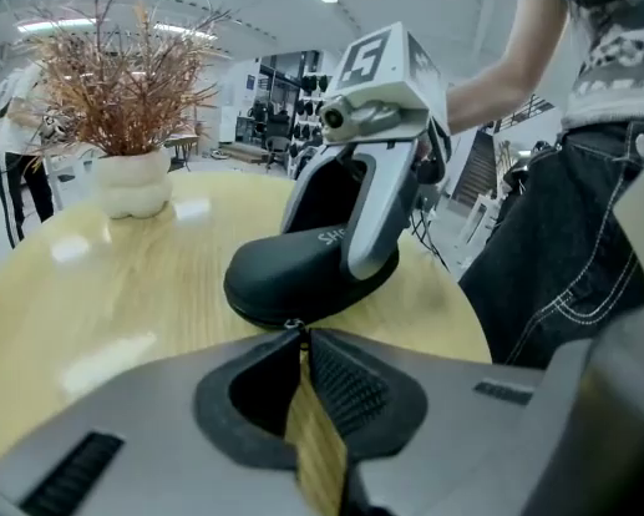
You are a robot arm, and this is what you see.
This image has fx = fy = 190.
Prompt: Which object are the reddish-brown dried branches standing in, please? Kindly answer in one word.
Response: Pot

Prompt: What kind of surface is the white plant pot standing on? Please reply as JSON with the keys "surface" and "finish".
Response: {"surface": "light wooden table", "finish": "glossy"}

Prompt: Can you measure the surface at (308, 107) to the case seen at (303, 277) (mm)? Tell me briefly.
Response: About 3403 millimetres.

Prompt: distance from camera to the surface at (308, 107) (mm)? Tell me briefly.
Response: About 2478 millimetres from the camera.

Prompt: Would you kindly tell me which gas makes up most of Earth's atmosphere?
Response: Nitrogen

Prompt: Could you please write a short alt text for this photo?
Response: A hand-held gripper grasps a dark zippered pouch beside a potted dried plant, seen from another gripper's camera.

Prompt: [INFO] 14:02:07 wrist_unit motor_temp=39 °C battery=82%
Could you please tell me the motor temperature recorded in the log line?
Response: 39 °C

